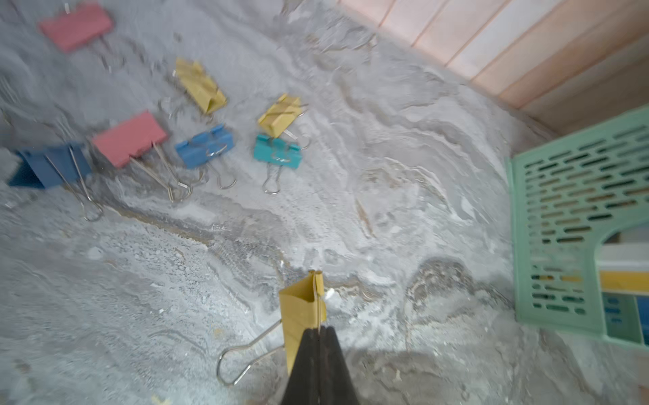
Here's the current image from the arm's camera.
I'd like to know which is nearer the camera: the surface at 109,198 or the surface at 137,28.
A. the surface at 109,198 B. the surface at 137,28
A
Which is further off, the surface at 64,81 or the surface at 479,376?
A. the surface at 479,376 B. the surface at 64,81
A
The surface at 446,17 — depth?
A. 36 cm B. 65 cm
A
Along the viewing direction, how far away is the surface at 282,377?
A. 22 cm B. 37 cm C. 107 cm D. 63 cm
A
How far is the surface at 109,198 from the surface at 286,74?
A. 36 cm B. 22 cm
B
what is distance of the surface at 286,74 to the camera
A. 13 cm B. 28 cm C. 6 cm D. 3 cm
B
